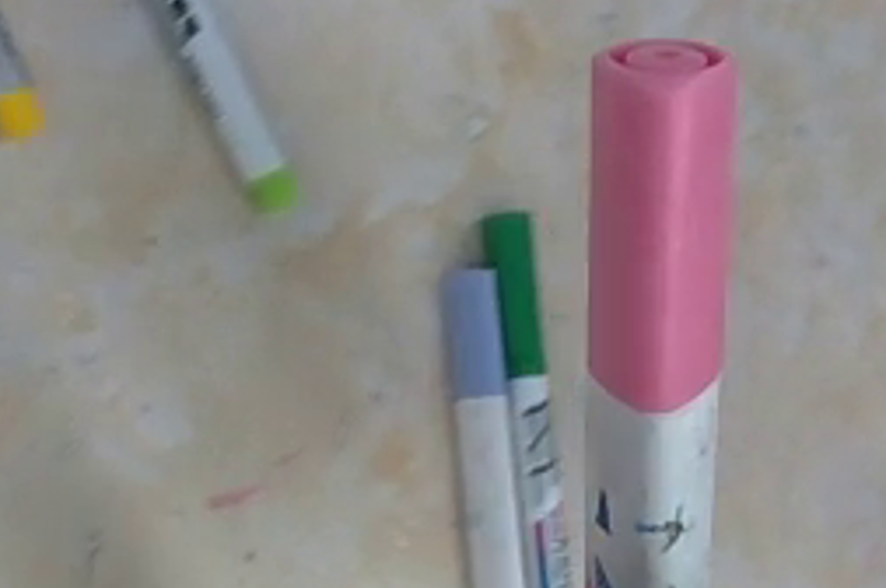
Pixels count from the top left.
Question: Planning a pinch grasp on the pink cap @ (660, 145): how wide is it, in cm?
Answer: Around 1.2 cm

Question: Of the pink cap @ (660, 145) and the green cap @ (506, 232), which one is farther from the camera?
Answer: The green cap

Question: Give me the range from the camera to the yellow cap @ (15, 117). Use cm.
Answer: Around 26.0 cm

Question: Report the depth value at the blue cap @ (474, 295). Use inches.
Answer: Around 12.8 in

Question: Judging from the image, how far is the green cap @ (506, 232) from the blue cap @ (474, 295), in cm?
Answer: Around 1.9 cm

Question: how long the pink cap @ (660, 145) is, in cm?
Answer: Around 3.1 cm

